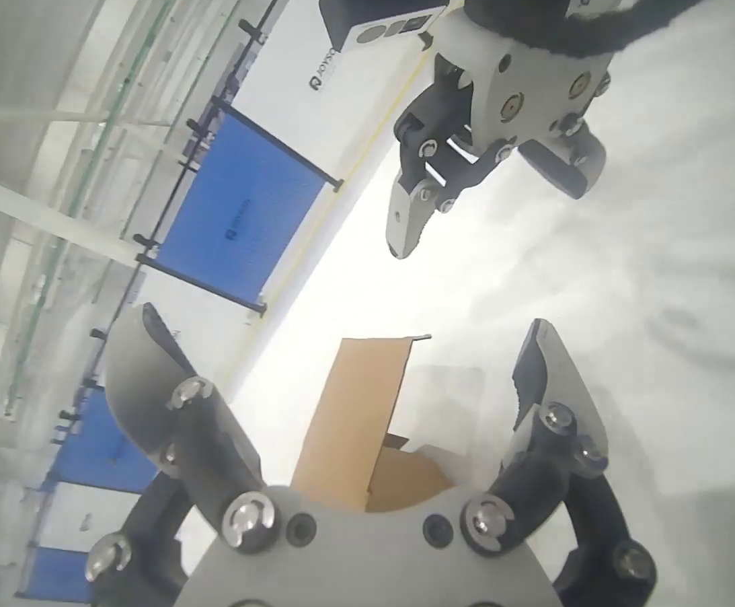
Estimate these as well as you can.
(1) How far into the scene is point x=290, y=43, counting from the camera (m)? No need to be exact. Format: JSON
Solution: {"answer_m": 2.5}
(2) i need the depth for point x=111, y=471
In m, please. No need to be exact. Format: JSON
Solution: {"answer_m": 4.0}
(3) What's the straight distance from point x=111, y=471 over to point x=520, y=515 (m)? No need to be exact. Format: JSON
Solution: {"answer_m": 5.7}
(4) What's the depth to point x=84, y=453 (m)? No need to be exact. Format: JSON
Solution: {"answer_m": 3.9}
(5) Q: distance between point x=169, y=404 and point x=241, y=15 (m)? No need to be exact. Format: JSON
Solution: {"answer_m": 6.2}
